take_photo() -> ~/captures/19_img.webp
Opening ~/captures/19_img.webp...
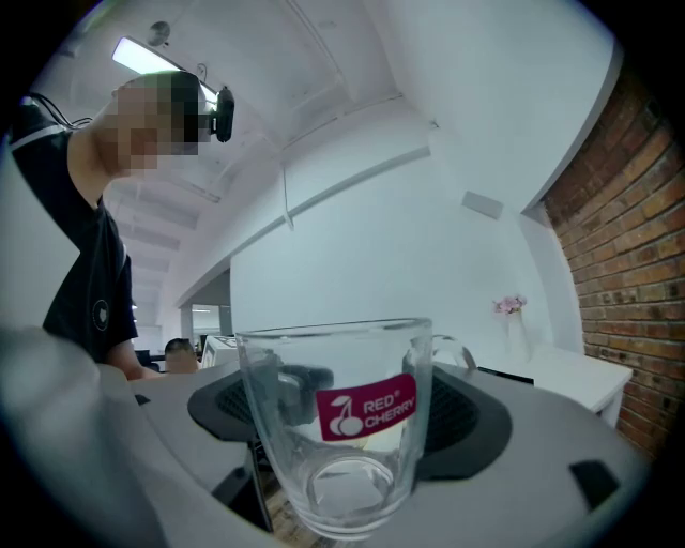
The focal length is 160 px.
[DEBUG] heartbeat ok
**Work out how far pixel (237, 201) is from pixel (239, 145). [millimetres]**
765 millimeters

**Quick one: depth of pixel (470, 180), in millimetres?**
665 millimeters

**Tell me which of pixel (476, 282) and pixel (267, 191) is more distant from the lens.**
pixel (267, 191)

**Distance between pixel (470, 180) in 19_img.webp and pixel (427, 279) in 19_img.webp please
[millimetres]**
610 millimeters

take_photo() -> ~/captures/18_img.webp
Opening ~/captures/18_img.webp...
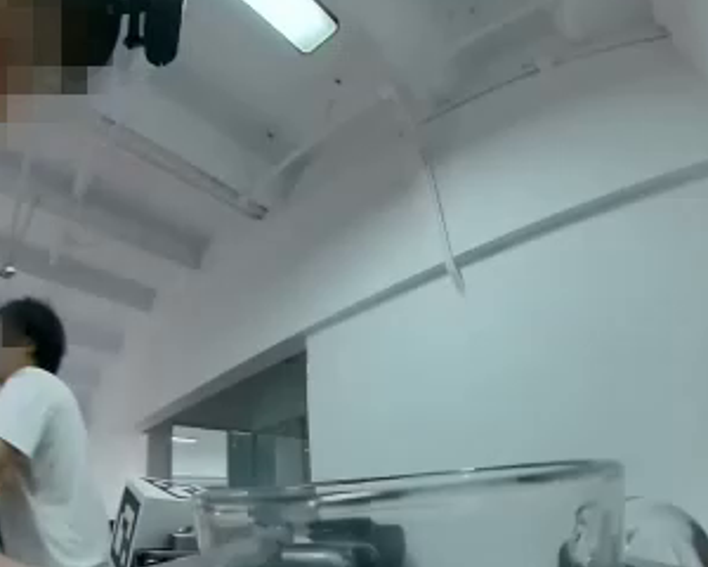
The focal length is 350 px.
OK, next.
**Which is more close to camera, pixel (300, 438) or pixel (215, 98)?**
pixel (215, 98)

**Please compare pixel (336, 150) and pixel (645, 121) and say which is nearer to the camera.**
pixel (645, 121)

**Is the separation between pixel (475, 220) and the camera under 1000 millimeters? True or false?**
false

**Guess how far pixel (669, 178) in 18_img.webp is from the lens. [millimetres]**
1079 millimeters

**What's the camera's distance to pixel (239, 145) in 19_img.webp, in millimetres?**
1531 millimeters

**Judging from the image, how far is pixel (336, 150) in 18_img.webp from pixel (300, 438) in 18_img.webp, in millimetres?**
2990 millimeters

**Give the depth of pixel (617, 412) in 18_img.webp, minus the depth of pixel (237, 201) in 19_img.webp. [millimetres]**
-910 millimeters

